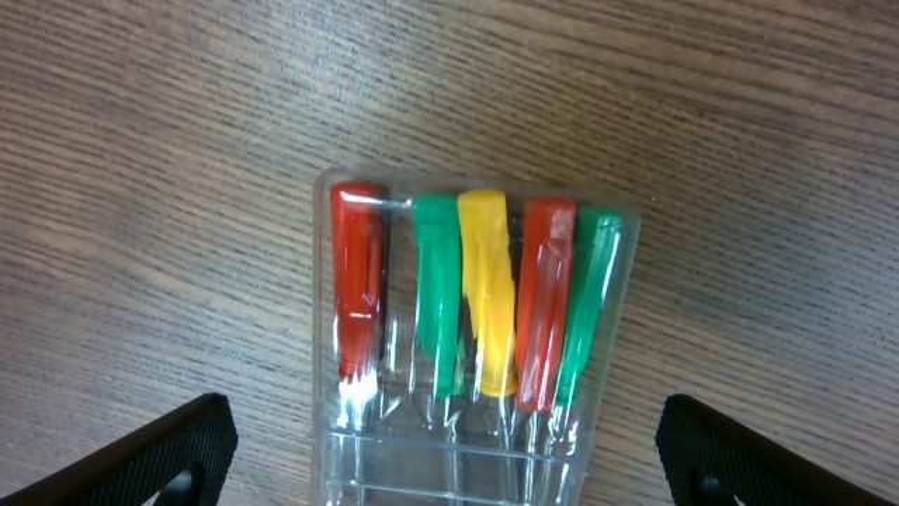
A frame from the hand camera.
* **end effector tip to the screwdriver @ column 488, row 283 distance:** 1.2 inches
